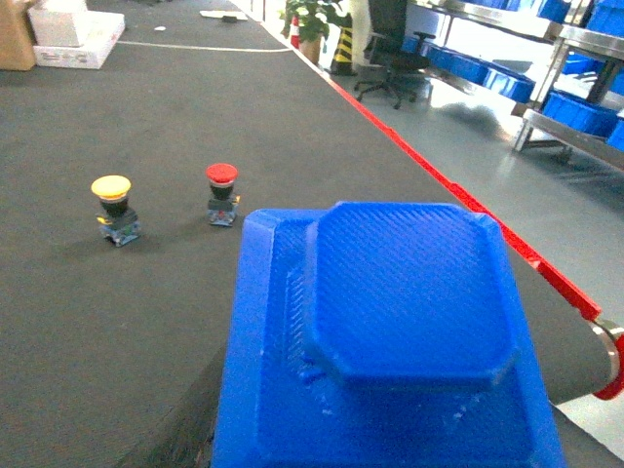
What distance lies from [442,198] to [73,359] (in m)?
0.583

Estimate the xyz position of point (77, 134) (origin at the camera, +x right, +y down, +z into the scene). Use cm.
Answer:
(-45.0, -20.3, 72.2)

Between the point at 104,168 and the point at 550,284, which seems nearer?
the point at 550,284

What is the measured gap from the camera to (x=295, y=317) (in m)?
0.068

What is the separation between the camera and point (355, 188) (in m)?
0.691

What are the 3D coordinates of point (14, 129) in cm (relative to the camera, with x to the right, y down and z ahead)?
(-55.4, -20.7, 70.5)

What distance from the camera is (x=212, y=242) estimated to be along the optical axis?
51.0cm

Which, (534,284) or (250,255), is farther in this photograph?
(534,284)

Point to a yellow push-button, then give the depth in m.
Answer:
(113, 207), 0.453 m

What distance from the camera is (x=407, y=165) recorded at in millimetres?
795

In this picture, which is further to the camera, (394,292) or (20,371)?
(20,371)

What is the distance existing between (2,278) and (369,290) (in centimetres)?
50.3

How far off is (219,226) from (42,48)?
830mm

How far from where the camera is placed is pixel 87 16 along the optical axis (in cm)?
110.6

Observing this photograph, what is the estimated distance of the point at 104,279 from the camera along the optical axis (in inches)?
17.24

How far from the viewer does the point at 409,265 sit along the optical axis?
66 millimetres

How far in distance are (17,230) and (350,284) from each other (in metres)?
0.567

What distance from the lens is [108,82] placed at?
956mm
